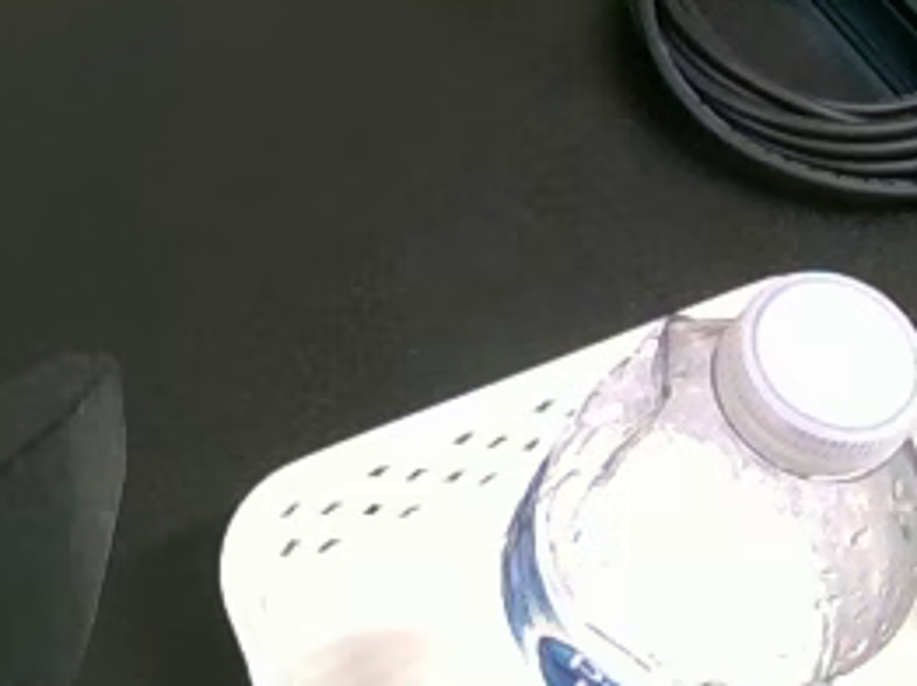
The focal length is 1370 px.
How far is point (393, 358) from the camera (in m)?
0.405
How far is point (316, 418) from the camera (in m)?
0.390
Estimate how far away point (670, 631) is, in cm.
21.6
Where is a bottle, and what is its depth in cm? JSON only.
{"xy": [712, 558], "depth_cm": 21.0}
